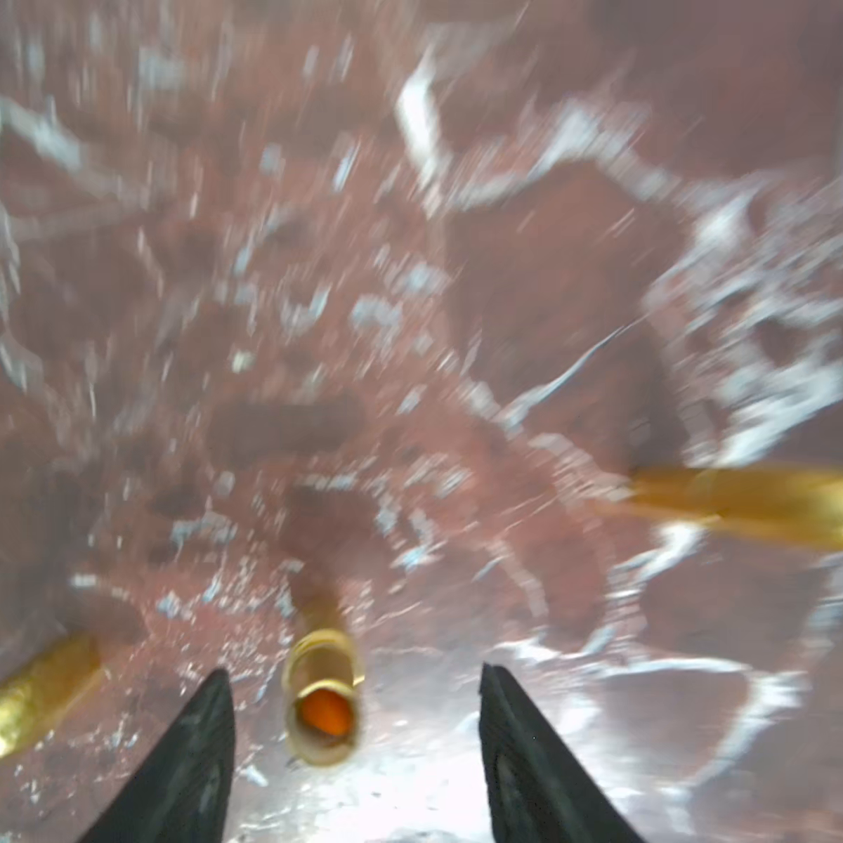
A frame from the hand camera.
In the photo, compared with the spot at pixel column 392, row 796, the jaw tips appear higher.
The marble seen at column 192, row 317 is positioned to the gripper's left.
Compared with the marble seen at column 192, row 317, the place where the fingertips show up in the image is lower.
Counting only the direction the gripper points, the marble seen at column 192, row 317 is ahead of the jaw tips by 9.5 cm.
